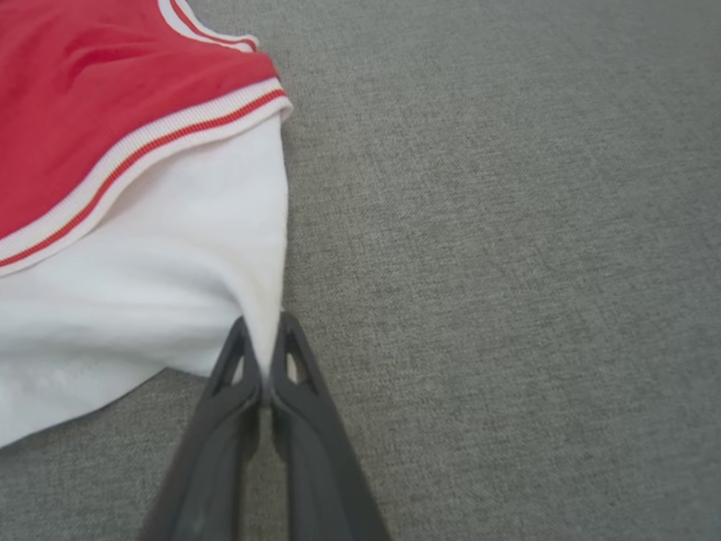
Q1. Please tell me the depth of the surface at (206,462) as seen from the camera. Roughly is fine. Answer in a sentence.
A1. The photo places the surface at (206,462) at a depth of 64 mm.

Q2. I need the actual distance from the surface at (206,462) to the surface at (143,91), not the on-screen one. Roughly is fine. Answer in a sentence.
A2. From the surface at (206,462) to the surface at (143,91) it is 138 mm.

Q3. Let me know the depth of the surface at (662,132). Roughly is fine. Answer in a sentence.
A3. The surface at (662,132) is at a depth of 171 mm.

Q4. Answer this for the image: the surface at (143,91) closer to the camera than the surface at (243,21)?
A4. Yes

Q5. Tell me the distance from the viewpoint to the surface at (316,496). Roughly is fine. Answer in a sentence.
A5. From the viewpoint of this photo, the surface at (316,496) is 62 mm away.

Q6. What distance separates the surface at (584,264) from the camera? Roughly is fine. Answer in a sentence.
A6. The surface at (584,264) appears at a camera distance of 142 mm.

